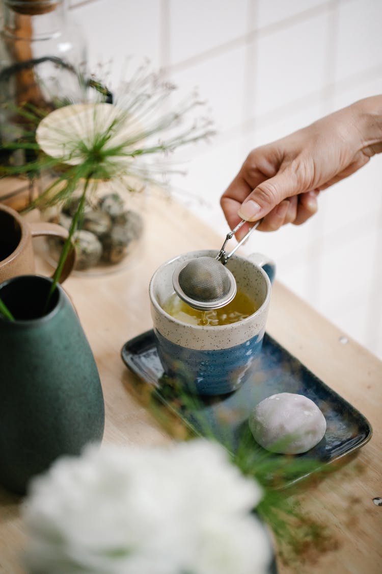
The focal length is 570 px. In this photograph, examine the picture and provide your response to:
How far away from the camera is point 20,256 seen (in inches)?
22.0

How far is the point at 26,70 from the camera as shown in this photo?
79 cm

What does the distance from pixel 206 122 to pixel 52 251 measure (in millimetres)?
517

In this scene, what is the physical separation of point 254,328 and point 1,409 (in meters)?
0.24

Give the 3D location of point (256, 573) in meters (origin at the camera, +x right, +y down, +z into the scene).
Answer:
(0.04, 0.17, 0.34)

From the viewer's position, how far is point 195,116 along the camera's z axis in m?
1.18

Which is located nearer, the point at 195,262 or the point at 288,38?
the point at 195,262

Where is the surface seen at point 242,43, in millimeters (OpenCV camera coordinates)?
(103, -488, 1151)

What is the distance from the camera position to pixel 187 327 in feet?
1.77

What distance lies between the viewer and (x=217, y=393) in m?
0.62

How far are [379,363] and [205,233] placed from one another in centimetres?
34

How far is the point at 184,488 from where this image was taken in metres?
0.33

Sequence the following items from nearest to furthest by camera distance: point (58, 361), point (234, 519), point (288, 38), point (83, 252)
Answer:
1. point (234, 519)
2. point (58, 361)
3. point (83, 252)
4. point (288, 38)

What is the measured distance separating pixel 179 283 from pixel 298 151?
29 centimetres

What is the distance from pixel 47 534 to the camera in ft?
1.08

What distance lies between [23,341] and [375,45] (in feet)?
4.09

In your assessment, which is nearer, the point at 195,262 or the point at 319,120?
the point at 195,262

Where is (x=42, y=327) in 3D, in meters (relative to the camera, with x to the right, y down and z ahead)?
(-0.11, 0.03, 0.41)

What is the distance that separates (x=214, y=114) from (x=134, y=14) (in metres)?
0.29

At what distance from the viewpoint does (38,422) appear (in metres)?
0.45

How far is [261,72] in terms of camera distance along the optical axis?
1.22 meters

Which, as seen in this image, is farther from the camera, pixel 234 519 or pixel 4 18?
pixel 4 18

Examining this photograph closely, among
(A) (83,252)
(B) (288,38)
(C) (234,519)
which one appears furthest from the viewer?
(B) (288,38)
